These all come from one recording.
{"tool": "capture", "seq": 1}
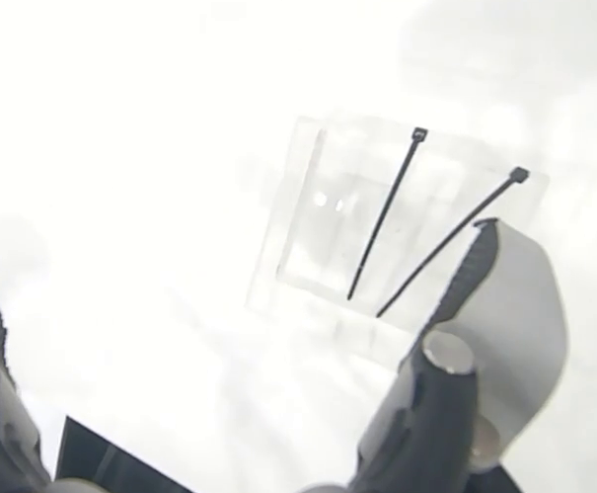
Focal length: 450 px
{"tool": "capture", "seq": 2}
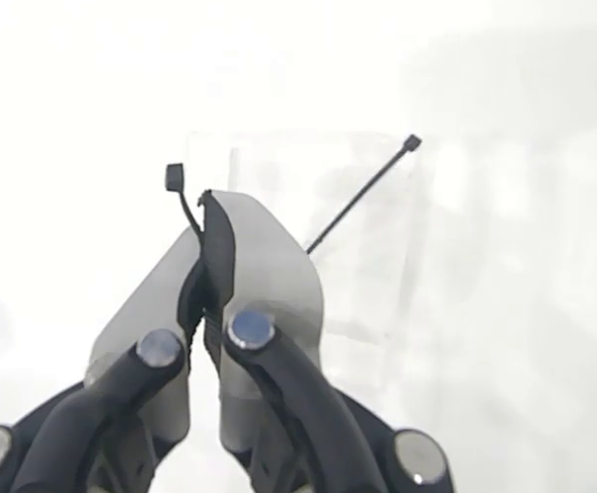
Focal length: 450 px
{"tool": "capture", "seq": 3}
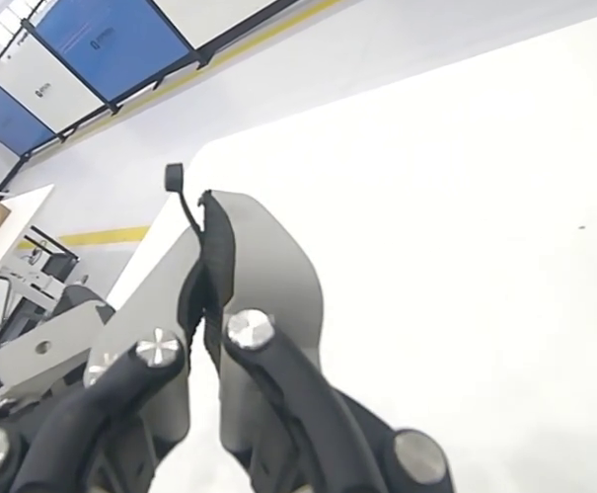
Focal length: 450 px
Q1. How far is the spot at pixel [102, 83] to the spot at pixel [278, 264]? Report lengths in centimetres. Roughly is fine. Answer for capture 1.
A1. 15 cm

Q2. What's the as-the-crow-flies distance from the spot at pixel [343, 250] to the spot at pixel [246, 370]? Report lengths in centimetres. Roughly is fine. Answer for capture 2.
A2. 13 cm

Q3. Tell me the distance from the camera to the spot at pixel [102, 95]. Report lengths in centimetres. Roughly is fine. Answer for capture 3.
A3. 409 cm

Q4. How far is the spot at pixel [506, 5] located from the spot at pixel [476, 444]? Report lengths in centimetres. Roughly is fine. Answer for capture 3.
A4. 191 cm

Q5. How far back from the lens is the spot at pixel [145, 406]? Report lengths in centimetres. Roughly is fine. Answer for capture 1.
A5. 30 cm

